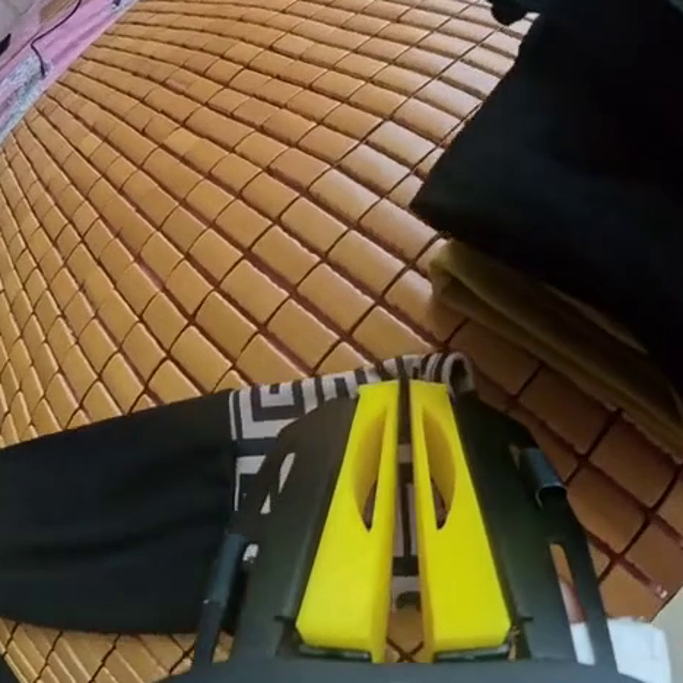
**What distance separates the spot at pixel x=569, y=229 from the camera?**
Around 10.1 cm.

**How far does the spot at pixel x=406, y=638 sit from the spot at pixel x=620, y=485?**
Around 12.4 cm.

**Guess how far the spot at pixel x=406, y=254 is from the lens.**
Around 21.0 cm.

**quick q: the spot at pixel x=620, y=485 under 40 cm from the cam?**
Yes.

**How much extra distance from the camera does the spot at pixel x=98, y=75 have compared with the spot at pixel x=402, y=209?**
Around 17.4 cm.

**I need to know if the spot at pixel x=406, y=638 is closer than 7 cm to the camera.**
No.

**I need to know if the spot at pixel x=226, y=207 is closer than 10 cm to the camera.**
No.

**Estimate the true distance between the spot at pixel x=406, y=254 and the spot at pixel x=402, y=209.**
Around 3.0 cm.

